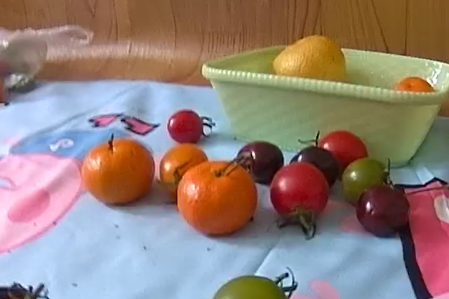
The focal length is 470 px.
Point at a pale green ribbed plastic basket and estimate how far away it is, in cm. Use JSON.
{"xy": [270, 107], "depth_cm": 30.7}
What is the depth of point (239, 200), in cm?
22.4
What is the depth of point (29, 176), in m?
0.304
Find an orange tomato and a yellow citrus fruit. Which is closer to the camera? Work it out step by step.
Orange tomato: pixel (217, 193), depth ≈ 22.2 cm
Yellow citrus fruit: pixel (315, 55), depth ≈ 37.2 cm
Comparison: 22.2 < 37.2
Closer: orange tomato
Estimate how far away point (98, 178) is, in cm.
25.4
